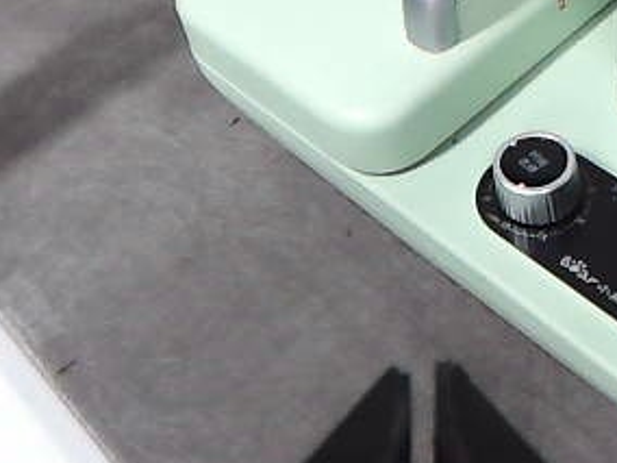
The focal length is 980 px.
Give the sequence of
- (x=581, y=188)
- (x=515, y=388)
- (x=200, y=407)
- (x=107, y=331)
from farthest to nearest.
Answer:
(x=107, y=331), (x=200, y=407), (x=515, y=388), (x=581, y=188)

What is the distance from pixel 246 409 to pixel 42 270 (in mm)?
144

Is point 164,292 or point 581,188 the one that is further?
point 164,292

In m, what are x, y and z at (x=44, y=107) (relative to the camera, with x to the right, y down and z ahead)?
(-0.151, -0.072, 0.582)

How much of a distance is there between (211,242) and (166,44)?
6.25 inches

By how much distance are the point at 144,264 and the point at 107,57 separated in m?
0.164

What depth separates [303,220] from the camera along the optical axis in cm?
47.9

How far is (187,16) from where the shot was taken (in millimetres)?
467

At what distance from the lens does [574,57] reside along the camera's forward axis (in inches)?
16.66

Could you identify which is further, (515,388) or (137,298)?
(137,298)

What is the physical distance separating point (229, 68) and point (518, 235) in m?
0.166

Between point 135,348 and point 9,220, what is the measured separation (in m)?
0.120

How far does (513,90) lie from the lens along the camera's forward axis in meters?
0.422

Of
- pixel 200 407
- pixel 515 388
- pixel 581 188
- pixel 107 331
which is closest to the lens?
pixel 581 188

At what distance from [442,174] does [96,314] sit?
7.21 inches

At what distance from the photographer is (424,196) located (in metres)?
0.398

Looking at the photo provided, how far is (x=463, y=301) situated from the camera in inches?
16.79

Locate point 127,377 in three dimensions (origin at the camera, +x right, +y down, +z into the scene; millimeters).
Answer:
(-80, 64, 454)

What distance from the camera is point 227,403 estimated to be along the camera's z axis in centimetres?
43.0

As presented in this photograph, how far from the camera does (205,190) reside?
0.508 m

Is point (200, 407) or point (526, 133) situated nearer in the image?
point (526, 133)

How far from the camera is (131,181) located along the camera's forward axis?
0.527m

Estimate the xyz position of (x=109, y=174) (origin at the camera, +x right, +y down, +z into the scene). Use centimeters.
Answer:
(-10.5, -3.0, 53.4)
